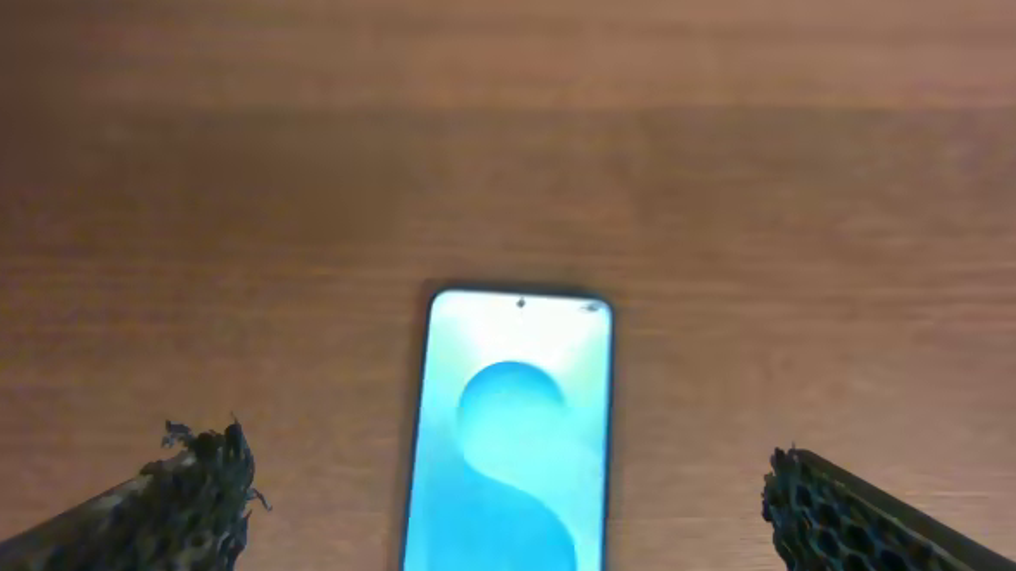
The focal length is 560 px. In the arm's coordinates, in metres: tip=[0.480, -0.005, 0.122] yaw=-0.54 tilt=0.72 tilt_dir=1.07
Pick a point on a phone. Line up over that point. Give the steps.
Phone: pixel (511, 432)
Going straight down, the gripper lands at: (528, 447)
Gap right in the image ~ -0.007 m
Gap up in the image ~ 0.006 m
Image right, in the arm's axes = (cos(yaw), sin(yaw)) = (cos(-0.54), sin(-0.54)) = (0.858, -0.514)
Image up, in the arm's axes = (-sin(yaw), cos(yaw)) = (0.514, 0.858)
Move = gap right * image right + gap up * image up = -0.007 * (0.858, -0.514) + 0.006 * (0.514, 0.858) = (-0.003, 0.009) m
New position = tip + move = (0.480, -0.005) + (-0.003, 0.009) = (0.477, 0.004) m
Length of the move = sqrt((-0.003)**2 + 0.009**2) = 0.009 m
Lined up to begin with (within 0.02 m)? 0.009 < 0.02, so yes
